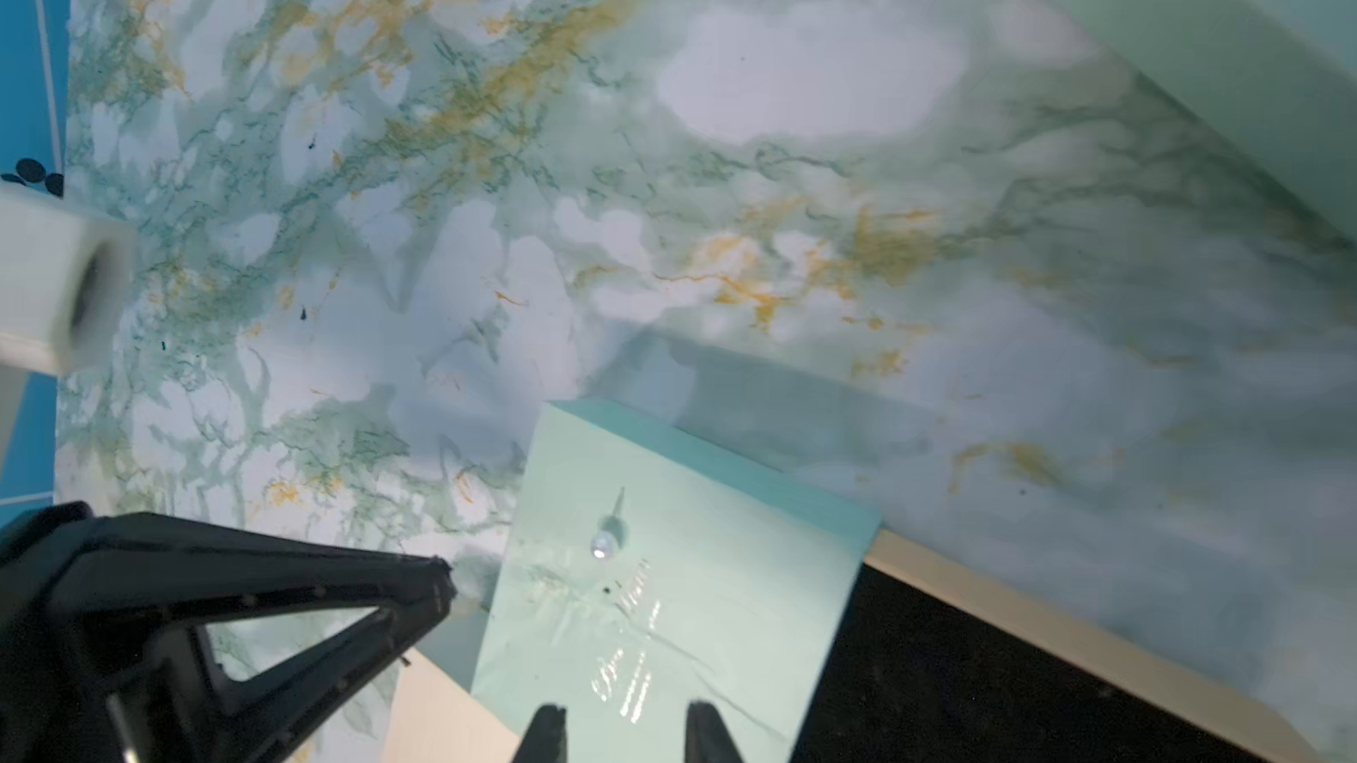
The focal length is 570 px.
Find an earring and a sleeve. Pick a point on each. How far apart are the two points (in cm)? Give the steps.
Earring: at (604, 543), depth ≈ 15.5 cm
Sleeve: at (671, 619), depth ≈ 14.8 cm
Gap in the image plane ≈ 2.4 cm
Depth gap = 15.5 − 14.8 = 0.7 cm
Distance = √(gap in the image plane² + depth gap²) = √(2.4² + 0.7²) = 2.5 cm
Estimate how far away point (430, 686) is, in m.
0.19
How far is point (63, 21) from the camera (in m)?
0.46
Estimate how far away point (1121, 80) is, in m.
0.13
